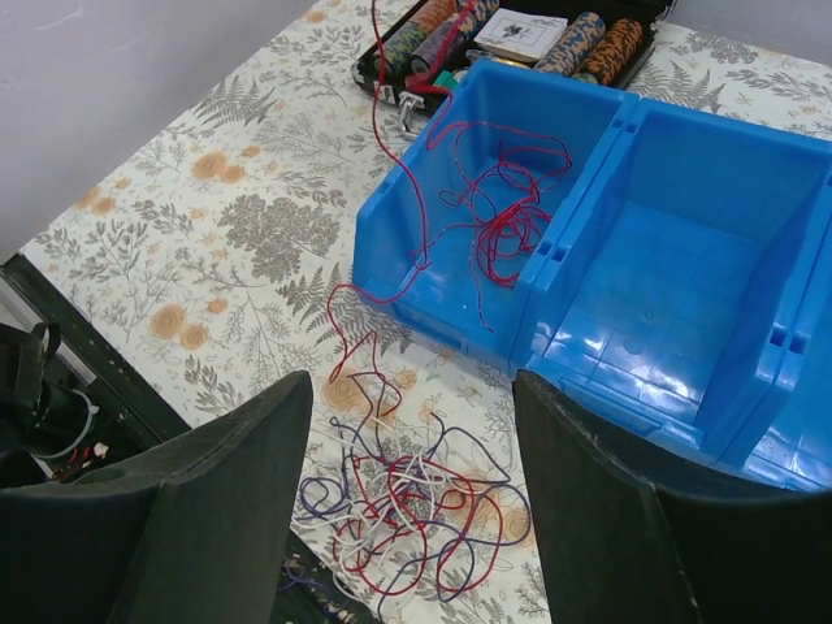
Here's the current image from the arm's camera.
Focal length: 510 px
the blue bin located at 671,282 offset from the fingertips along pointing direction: 23 cm
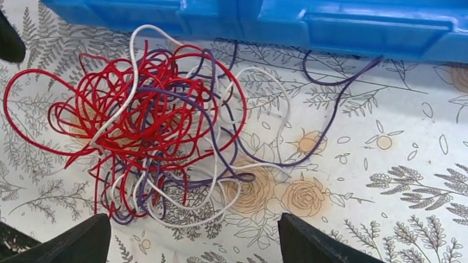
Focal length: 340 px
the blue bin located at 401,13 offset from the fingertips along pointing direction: 10 cm
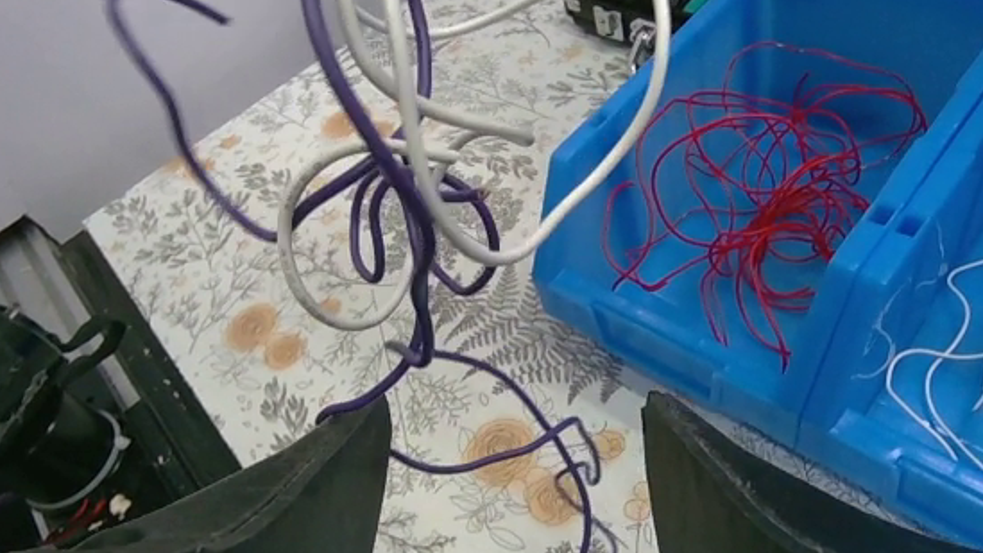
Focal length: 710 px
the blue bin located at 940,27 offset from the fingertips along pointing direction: 27 cm
